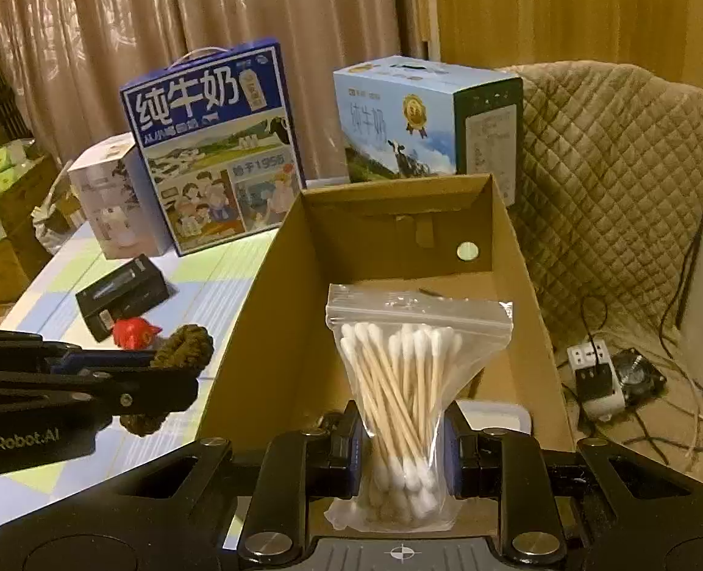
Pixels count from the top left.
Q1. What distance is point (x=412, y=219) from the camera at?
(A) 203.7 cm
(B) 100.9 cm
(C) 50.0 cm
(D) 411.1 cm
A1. C

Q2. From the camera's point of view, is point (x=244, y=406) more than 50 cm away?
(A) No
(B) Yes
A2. A

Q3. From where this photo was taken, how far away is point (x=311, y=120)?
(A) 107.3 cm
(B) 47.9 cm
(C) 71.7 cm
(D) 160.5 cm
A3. D

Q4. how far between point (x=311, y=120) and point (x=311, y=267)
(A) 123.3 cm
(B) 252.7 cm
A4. A

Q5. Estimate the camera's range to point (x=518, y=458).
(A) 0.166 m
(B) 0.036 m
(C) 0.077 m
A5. C

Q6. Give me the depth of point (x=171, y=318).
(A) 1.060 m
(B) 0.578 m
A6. B

